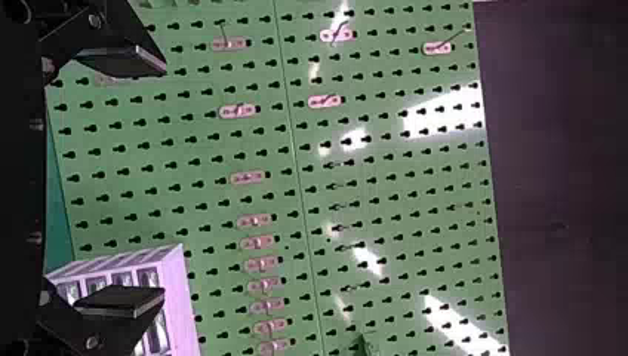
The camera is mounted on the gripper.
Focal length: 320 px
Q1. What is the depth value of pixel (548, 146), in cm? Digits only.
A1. 201.3

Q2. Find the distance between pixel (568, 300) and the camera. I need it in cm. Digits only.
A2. 209.5

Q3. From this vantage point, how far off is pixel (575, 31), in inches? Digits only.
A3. 79.0

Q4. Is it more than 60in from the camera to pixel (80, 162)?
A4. No

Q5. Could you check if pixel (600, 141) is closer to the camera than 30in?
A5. No

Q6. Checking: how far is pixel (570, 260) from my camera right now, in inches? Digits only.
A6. 82.0

